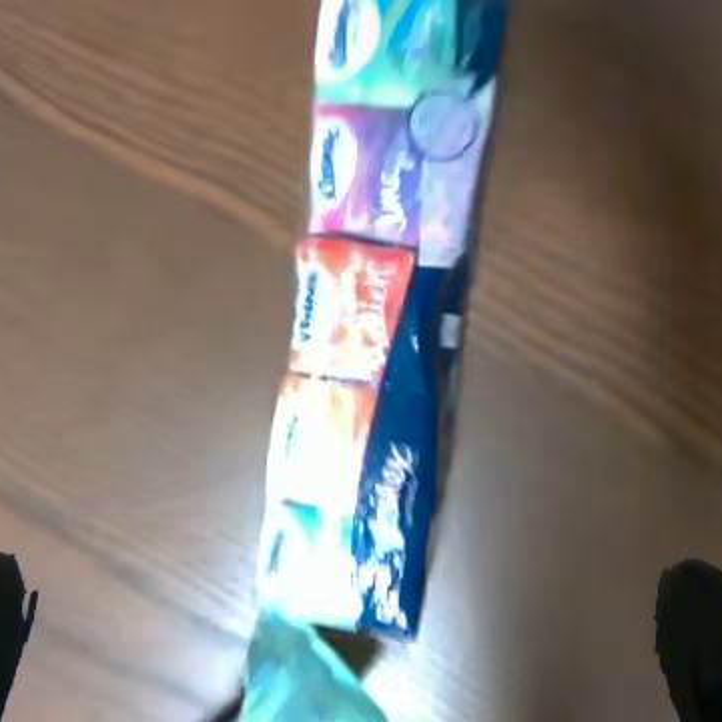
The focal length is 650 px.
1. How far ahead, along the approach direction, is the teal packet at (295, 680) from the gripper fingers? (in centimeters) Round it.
It's 14cm.
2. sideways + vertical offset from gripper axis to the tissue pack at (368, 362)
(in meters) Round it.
Move the gripper 0.01m right and 0.04m down.
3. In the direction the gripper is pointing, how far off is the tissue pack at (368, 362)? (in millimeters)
About 160mm along the axis.
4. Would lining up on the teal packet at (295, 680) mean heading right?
No.
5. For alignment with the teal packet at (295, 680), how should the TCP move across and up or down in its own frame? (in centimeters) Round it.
Go 2cm left and 20cm down.
